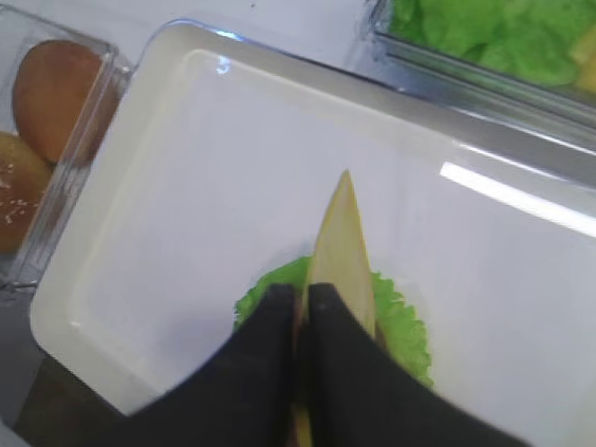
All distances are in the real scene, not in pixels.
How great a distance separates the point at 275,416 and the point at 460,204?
24.0 centimetres

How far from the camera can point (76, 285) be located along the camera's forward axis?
38.5 cm

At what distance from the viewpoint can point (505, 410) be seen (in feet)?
0.862

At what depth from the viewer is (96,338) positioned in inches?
14.69

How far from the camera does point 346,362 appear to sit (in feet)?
0.267

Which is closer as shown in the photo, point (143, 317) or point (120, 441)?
point (120, 441)

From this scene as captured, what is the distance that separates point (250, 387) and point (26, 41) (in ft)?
1.525

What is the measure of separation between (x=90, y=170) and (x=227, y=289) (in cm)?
13.1

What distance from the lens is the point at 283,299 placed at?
107mm

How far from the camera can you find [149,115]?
1.238 ft

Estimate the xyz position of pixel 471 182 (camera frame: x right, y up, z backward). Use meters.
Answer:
(0.096, 0.023, -0.285)

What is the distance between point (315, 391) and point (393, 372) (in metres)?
0.024

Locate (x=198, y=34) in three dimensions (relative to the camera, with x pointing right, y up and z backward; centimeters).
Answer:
(-6.9, 13.2, -35.9)

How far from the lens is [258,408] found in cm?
6.6

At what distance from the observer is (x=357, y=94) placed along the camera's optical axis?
0.313 m

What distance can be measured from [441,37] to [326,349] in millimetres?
217

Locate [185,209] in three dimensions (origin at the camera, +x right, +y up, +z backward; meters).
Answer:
(-0.078, 0.010, -0.359)

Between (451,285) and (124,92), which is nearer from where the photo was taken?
(451,285)

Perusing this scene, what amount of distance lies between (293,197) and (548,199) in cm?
14.6

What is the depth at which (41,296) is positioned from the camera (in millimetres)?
371

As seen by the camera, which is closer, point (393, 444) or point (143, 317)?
point (393, 444)

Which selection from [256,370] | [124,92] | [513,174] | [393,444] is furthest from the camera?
[124,92]

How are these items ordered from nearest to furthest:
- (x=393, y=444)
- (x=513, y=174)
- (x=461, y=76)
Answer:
(x=393, y=444) → (x=461, y=76) → (x=513, y=174)
